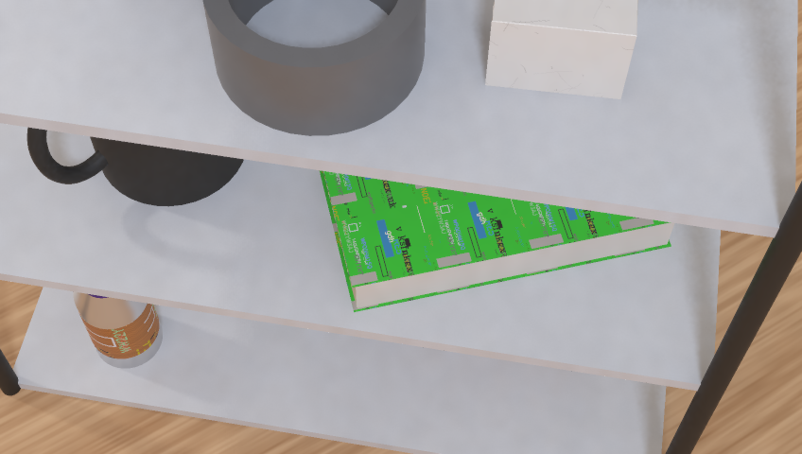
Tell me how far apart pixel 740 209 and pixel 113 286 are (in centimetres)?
34.6

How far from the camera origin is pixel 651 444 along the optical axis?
0.819 meters

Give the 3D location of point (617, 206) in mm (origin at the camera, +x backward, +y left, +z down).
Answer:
(-539, -92, -9)

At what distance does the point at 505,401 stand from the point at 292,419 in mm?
141

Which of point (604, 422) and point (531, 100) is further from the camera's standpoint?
point (604, 422)

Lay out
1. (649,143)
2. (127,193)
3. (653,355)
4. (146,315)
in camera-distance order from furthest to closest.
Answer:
(146,315) → (127,193) → (653,355) → (649,143)

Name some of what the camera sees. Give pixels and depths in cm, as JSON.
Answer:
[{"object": "block", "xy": [563, 45], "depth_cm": 54.0}]

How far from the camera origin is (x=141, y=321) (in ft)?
2.648

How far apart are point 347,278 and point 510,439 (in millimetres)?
193

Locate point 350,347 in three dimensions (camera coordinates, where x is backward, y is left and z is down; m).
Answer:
(-0.855, 0.034, 0.082)

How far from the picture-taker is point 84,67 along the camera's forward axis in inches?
22.60

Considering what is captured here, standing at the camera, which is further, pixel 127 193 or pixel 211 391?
pixel 211 391

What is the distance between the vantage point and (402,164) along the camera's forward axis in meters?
0.547

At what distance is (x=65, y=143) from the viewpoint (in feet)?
2.450

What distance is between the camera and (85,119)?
0.559 meters

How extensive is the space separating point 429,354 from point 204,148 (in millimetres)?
337

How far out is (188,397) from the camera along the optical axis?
0.835 metres

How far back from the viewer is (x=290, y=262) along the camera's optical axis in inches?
27.76
